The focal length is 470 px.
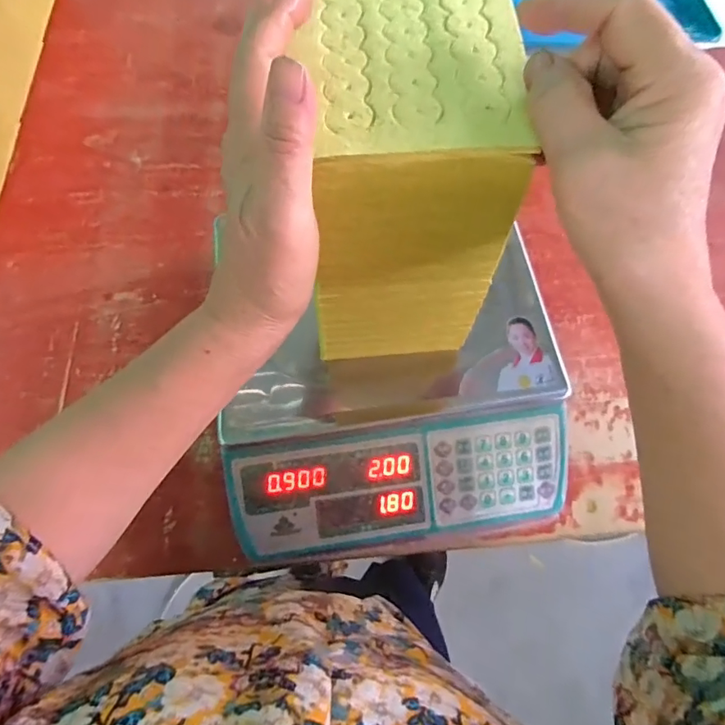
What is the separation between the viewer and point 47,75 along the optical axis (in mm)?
652

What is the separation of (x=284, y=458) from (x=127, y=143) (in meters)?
0.499

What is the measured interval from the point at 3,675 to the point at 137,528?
0.686 ft

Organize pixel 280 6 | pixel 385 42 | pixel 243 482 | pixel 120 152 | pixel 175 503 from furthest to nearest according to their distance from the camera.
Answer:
pixel 120 152 → pixel 175 503 → pixel 243 482 → pixel 385 42 → pixel 280 6

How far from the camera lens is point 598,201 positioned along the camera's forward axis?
185 mm

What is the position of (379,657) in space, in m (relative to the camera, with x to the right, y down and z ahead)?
(0.010, 0.169, 0.290)

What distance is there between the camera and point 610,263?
0.195m

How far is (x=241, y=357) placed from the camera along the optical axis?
234 millimetres

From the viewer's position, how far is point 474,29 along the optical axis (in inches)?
8.73

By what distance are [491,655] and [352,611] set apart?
1065 millimetres

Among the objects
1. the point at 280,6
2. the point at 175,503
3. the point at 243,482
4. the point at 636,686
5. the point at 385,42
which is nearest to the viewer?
the point at 280,6

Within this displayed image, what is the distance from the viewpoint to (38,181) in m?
0.590

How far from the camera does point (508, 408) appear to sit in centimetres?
41.2

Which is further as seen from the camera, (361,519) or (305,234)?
(361,519)

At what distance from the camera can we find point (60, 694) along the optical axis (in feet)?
0.801

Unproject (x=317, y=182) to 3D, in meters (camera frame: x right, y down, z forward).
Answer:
(-0.021, -0.085, 0.217)

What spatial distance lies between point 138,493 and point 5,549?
0.060 meters

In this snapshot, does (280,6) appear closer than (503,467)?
Yes

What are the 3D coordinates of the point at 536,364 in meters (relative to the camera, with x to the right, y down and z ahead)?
(0.152, 0.001, 0.411)

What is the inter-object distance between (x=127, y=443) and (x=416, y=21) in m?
0.254

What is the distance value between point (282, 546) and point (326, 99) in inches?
13.88

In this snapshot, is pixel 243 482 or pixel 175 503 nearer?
pixel 243 482

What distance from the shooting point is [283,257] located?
206 millimetres
